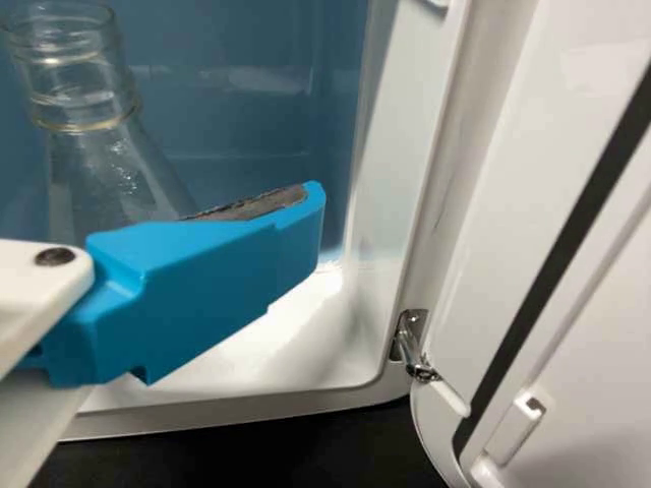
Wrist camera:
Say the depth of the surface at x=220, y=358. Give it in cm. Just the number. 21
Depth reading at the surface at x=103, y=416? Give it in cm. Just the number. 20
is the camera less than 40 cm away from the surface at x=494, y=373 yes
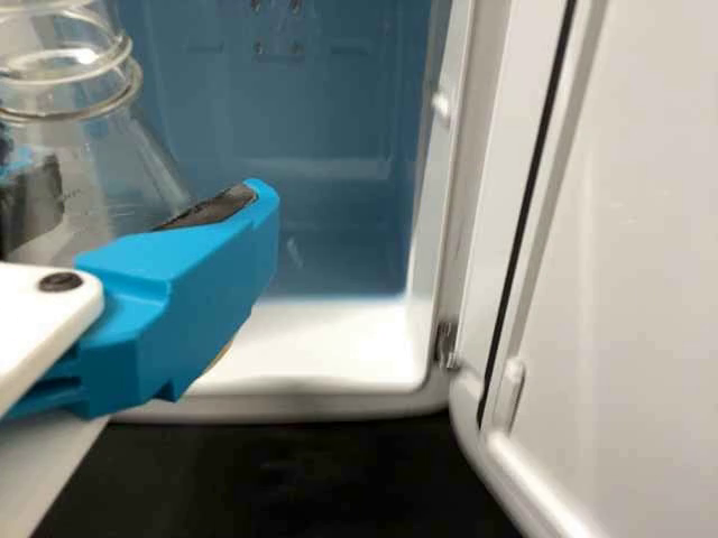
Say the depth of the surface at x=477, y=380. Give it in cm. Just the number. 26
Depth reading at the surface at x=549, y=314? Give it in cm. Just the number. 21
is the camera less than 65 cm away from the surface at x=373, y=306 yes
